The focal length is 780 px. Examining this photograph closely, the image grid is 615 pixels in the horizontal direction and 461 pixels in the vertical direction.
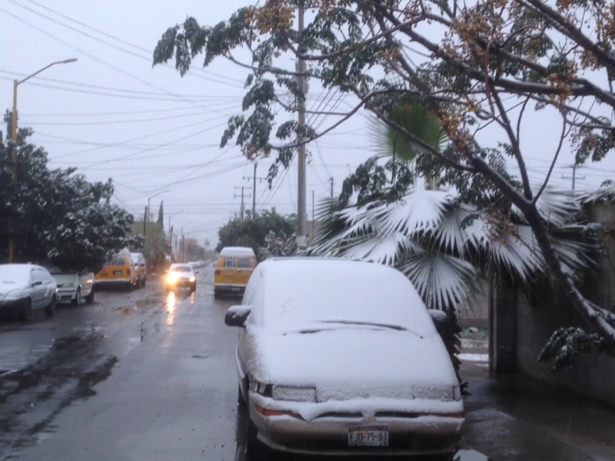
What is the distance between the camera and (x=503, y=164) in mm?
7996

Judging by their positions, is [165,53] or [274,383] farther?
[165,53]

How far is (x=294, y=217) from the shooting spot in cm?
5284

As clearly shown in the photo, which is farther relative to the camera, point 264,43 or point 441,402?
point 264,43

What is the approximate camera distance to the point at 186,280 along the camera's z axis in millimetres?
35469

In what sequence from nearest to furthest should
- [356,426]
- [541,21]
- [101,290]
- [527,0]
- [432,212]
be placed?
[356,426] → [527,0] → [541,21] → [432,212] → [101,290]

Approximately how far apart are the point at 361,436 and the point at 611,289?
4.84 m

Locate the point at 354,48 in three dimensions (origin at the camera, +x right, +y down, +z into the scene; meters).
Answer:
(0.48, -1.85, 7.96)

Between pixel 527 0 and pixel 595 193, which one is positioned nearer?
pixel 527 0

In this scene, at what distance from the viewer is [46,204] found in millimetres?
27734

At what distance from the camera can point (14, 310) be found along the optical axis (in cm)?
1870

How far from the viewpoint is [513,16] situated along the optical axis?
25.7 feet

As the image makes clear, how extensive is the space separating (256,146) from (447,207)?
2.85 meters

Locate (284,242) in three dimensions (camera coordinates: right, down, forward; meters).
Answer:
(-1.05, 0.53, 35.00)

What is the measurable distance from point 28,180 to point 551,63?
24.0 metres

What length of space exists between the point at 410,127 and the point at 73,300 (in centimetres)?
1897

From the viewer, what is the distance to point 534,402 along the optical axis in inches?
379

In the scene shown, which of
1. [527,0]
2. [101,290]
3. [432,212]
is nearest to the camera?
[527,0]

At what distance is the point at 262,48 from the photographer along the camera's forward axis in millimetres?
8648

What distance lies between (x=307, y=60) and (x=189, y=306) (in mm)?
18398

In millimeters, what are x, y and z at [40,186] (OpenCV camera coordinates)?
(-9452, -1564, 27719)

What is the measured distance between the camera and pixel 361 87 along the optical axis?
8734 millimetres

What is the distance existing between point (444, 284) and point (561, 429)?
75.8 inches
